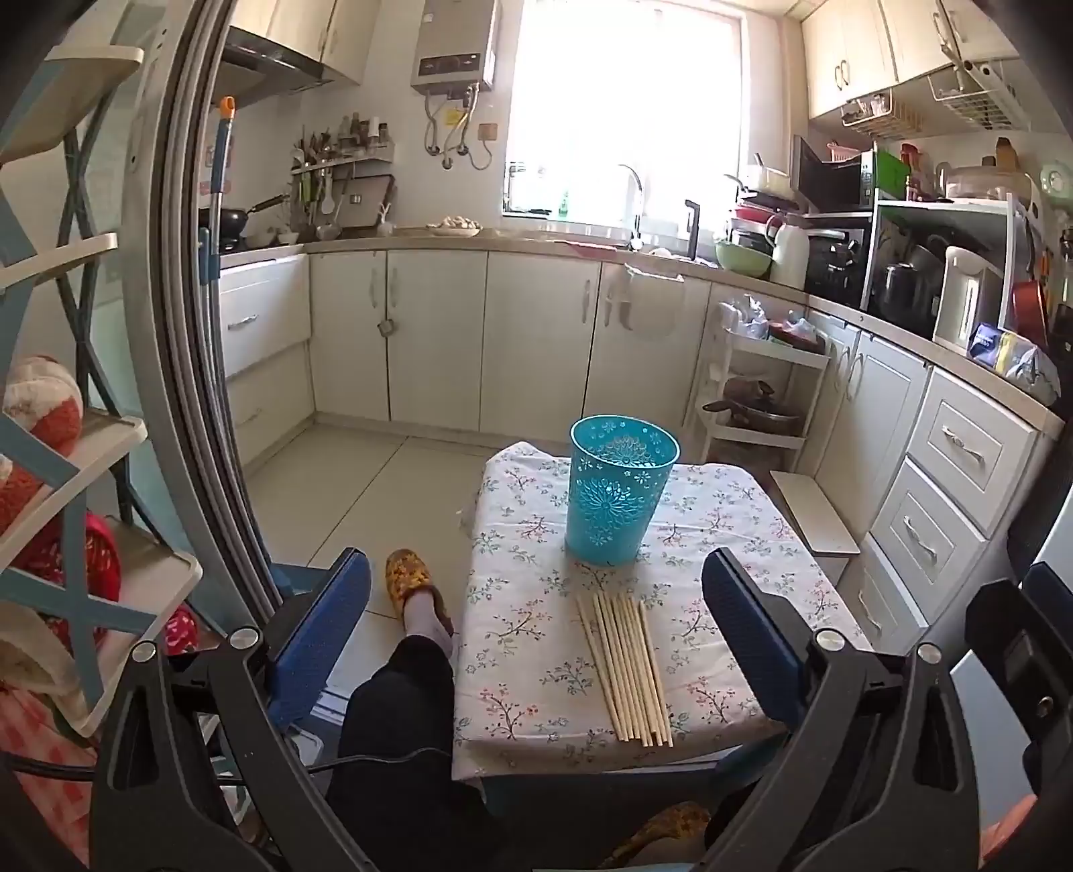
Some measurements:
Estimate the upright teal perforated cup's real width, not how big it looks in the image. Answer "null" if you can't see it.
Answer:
4.3 in
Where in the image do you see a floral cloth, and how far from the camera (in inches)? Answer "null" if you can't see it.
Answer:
(711, 535), 22.2 in
